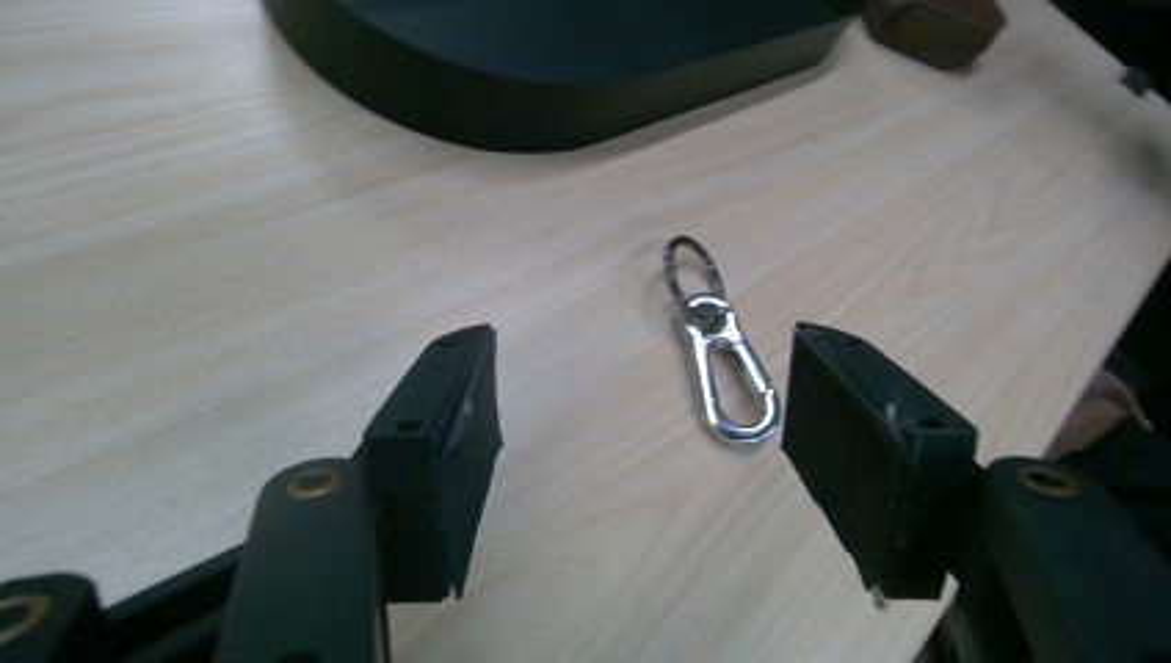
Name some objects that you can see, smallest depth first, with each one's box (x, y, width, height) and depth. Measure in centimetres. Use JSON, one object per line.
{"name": "black tray", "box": [265, 0, 594, 152], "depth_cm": 17.0}
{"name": "silver carabiner keychain", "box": [663, 235, 119, 213], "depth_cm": 18.6}

